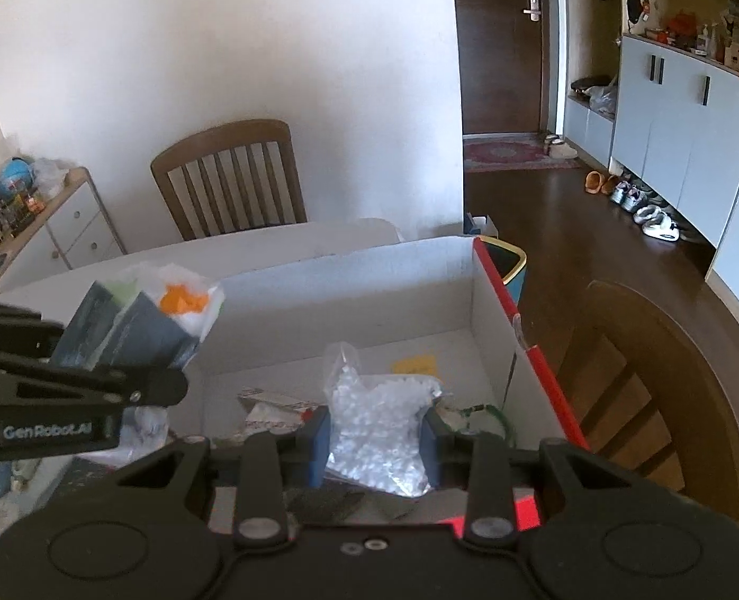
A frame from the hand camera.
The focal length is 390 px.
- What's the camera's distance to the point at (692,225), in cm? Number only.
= 146.1
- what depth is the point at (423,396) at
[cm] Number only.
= 13.8
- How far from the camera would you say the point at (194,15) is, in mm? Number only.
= 826
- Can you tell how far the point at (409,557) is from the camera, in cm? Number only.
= 4.9
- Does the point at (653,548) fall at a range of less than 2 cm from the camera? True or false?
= false
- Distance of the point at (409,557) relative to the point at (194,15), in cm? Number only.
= 126.5
